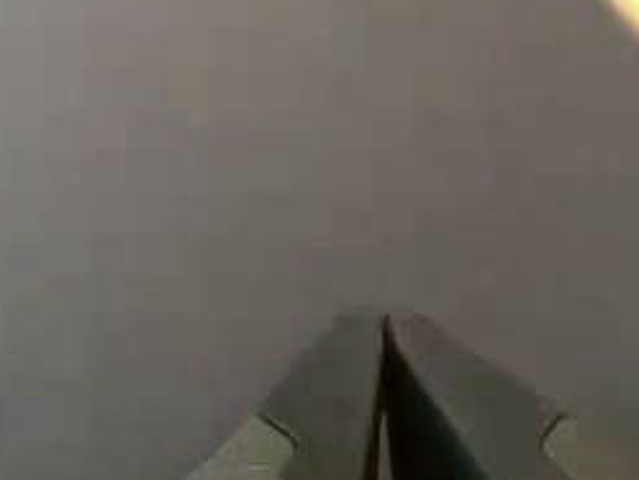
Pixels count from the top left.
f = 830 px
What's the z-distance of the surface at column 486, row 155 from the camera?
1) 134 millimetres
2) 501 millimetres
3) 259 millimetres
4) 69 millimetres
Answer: 1) 134 millimetres
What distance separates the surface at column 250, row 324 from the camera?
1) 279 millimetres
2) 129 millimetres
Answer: 2) 129 millimetres
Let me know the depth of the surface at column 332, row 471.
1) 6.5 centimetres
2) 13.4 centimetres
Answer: 1) 6.5 centimetres
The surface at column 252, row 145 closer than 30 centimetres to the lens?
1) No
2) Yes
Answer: 2) Yes
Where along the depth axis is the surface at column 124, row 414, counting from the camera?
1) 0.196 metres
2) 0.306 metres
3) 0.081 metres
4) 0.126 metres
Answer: 4) 0.126 metres
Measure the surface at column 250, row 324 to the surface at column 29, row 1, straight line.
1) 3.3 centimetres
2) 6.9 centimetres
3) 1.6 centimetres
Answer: 2) 6.9 centimetres
